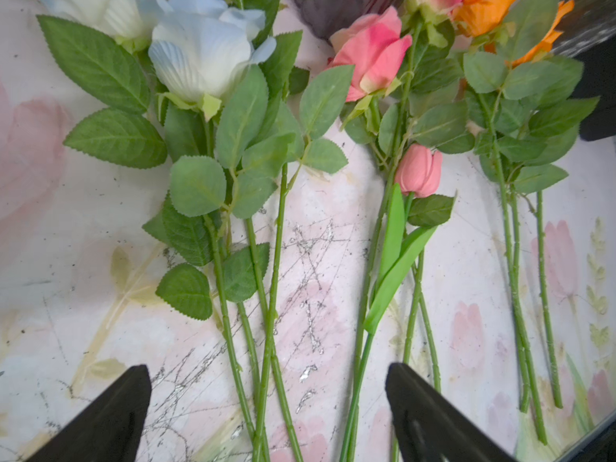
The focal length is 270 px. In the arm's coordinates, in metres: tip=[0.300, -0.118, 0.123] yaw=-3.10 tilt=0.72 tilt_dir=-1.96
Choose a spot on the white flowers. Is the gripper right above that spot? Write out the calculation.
White flowers: at (207, 54)
Going straight down, the gripper lands at: (221, 331)
Offset right in the image ≈ -0.023 m
Offset up in the image ≈ 0.141 m
Image right, in the arm's axes = (cos(yaw), sin(yaw)) = (cos(-3.10), sin(-3.10)) = (-0.999, -0.042)
Image up, in the arm's axes = (-sin(yaw), cos(yaw)) = (0.042, -0.999)
Move = offset right * image right + offset up * image up = -0.023 * (-0.999, -0.042) + 0.141 * (0.042, -0.999) = (0.029, -0.140) m
Goal = tip + move = (0.300, -0.118) + (0.029, -0.140) = (0.329, -0.258) m
Length of the move = sqrt(0.029^2 + (-0.140)^2) = 0.143 m
Lined up (within 0.02 m)? 0.143 >= 0.02, so no
